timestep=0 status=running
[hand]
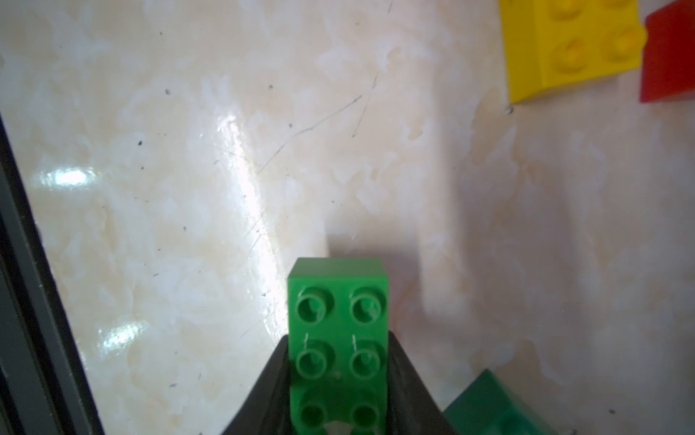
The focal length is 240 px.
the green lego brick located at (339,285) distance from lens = 0.076 m
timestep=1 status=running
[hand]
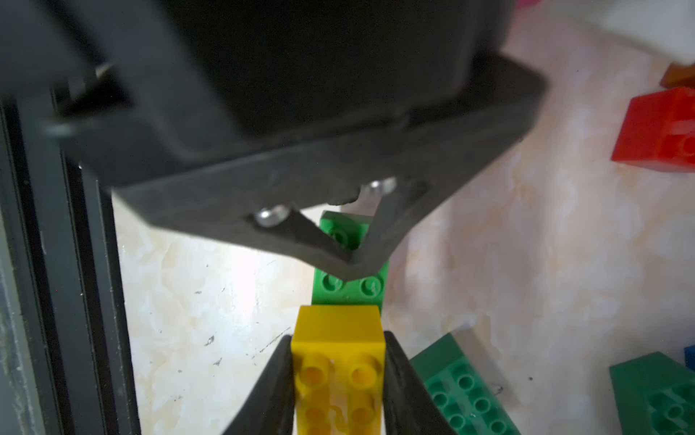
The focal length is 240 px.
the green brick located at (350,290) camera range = 0.098 m
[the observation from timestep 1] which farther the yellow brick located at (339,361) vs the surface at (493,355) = The surface at (493,355)
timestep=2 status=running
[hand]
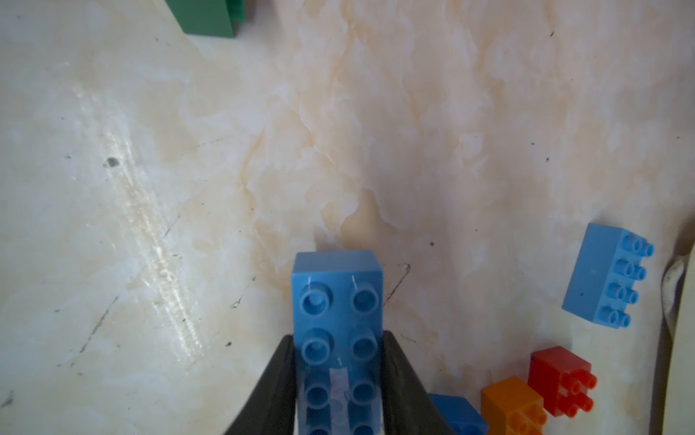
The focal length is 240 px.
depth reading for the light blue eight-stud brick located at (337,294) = 0.082 m
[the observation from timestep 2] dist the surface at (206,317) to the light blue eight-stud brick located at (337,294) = 0.070 m
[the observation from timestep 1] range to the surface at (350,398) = 0.083 m
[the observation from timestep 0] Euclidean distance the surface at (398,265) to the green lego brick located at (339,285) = 0.045 m
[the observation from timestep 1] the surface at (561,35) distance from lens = 0.125 m
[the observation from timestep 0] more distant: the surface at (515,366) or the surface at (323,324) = The surface at (515,366)
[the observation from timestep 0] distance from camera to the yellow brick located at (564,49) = 0.082 m
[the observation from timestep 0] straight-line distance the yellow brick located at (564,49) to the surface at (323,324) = 0.116 m
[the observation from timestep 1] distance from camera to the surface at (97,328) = 0.149 m
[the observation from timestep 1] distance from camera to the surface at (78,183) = 0.137 m
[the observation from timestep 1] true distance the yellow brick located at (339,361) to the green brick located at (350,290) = 0.024 m
